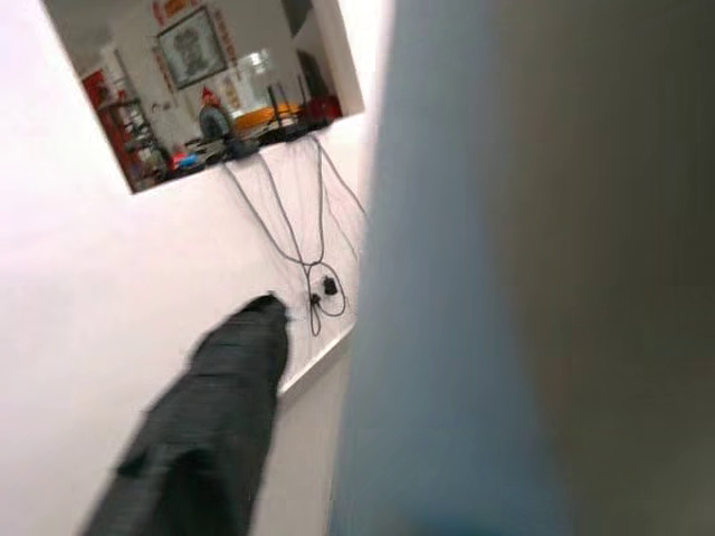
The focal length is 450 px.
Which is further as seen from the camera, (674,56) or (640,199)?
(674,56)

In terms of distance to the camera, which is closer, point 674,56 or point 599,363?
point 599,363

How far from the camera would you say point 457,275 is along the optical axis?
6.9 cm

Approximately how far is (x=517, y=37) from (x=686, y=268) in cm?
6.5

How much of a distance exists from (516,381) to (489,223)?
0.078 feet

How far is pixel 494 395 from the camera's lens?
61mm

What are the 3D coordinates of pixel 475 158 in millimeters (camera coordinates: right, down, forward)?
(19, -17, 74)

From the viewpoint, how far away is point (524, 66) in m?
0.101

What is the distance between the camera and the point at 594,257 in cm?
6.6

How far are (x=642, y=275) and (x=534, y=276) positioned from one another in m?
0.016

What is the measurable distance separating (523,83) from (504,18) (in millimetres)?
34

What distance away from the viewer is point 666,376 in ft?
0.199

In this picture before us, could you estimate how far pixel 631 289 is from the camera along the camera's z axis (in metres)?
0.065

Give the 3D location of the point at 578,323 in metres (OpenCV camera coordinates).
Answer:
(0.032, 0.009, 0.064)

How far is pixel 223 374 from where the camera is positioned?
74 millimetres

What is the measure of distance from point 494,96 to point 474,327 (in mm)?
40

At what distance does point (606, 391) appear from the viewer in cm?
6.0

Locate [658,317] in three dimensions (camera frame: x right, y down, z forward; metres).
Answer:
(0.043, 0.008, 0.064)

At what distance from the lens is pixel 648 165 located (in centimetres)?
6.5
